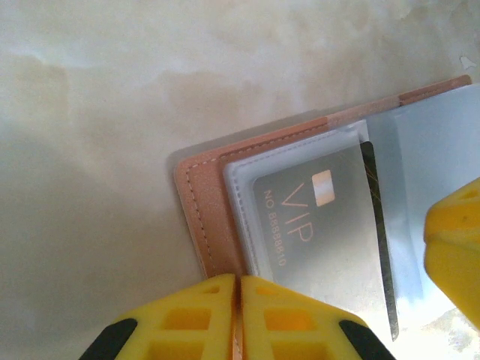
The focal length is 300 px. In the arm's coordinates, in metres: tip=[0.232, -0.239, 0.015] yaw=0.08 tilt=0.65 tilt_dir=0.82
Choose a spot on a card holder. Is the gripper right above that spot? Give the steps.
Card holder: at (206, 217)
Where the gripper would land: (231, 286)
Gap right in the picture ≈ -0.010 m
Gap up in the picture ≈ 0.024 m
Picture right, in the arm's axes = (cos(yaw), sin(yaw)) = (cos(0.08), sin(0.08)) = (0.997, 0.080)
Picture up, in the arm's axes = (-sin(yaw), cos(yaw)) = (-0.080, 0.997)
Move = gap right * picture right + gap up * picture up = -0.010 * (0.997, 0.080) + 0.024 * (-0.080, 0.997) = (-0.012, 0.023) m
New position = tip + move = (0.232, -0.239) + (-0.012, 0.023) = (0.220, -0.216) m
Length of the move = sqrt((-0.012)^2 + 0.023^2) = 0.026 m
Lined up (within 0.02 m)? 0.026 >= 0.02, so no
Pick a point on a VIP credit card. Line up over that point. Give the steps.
VIP credit card: at (322, 240)
Where the gripper would land: (231, 286)
Gap right in the picture ≈ 0.030 m
Gap up in the picture ≈ 0.014 m
Picture right, in the arm's axes = (cos(yaw), sin(yaw)) = (cos(0.08), sin(0.08)) = (0.997, 0.080)
Picture up, in the arm's axes = (-sin(yaw), cos(yaw)) = (-0.080, 0.997)
Move = gap right * picture right + gap up * picture up = 0.030 * (0.997, 0.080) + 0.014 * (-0.080, 0.997) = (0.029, 0.016) m
New position = tip + move = (0.232, -0.239) + (0.029, 0.016) = (0.261, -0.223) m
Length of the move = sqrt(0.029^2 + 0.016^2) = 0.033 m
Lined up before the move (within 0.02 m)? 0.033 >= 0.02, so no
